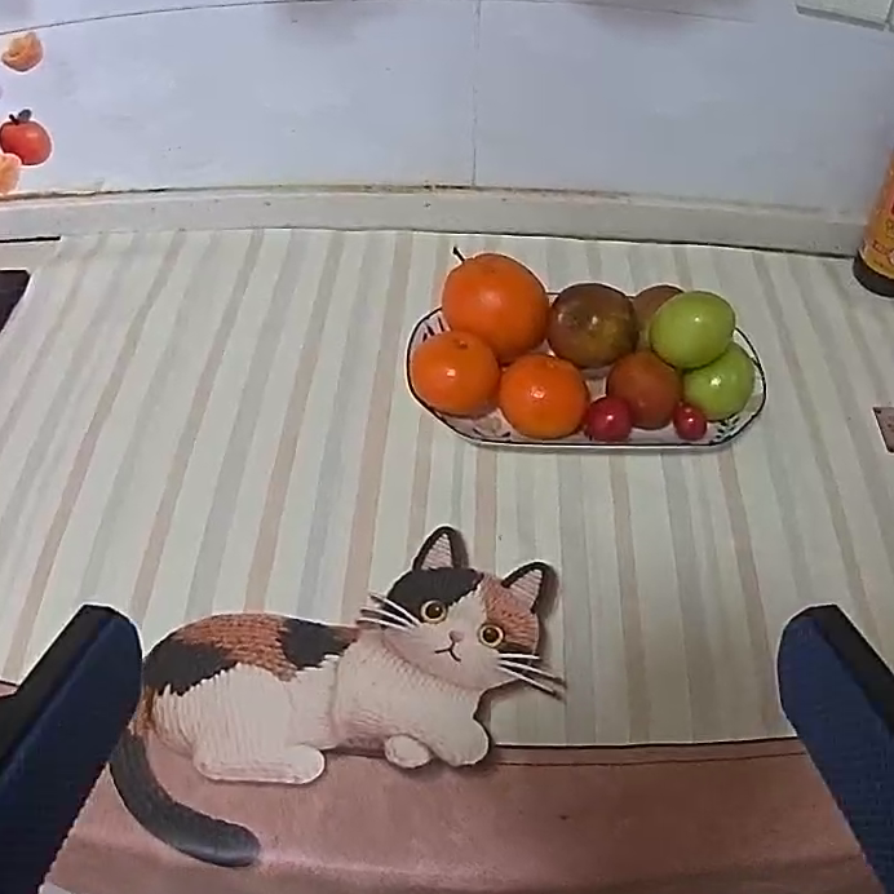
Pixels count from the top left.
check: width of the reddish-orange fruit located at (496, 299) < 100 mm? yes
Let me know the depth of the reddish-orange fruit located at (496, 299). 580 mm
